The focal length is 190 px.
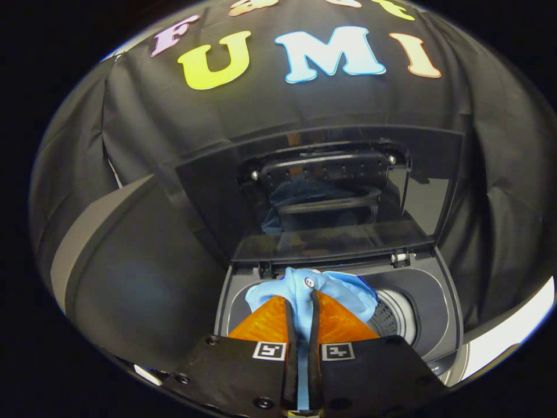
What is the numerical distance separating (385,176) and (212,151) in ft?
0.629

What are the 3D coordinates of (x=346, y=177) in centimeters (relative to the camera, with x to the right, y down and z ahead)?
(7.0, -3.9, 18.9)

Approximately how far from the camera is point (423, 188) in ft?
0.583

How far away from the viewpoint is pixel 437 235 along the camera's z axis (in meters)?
0.213

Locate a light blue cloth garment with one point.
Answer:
(309, 289)

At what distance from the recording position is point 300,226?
0.813 feet

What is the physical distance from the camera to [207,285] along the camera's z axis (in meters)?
0.305

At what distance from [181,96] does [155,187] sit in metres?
0.623

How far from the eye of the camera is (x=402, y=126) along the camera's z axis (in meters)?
0.138

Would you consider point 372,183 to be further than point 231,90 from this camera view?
No

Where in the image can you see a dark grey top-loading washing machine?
(442,296)

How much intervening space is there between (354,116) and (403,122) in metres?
0.190

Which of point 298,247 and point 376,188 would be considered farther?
point 298,247

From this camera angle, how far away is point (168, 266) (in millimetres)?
243

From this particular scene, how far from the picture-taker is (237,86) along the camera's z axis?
0.552 metres

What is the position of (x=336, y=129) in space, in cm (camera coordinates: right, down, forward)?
(5.1, -8.5, 15.5)

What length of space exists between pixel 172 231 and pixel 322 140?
0.262 m

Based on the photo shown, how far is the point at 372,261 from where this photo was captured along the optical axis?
0.849 feet

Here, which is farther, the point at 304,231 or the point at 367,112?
the point at 367,112
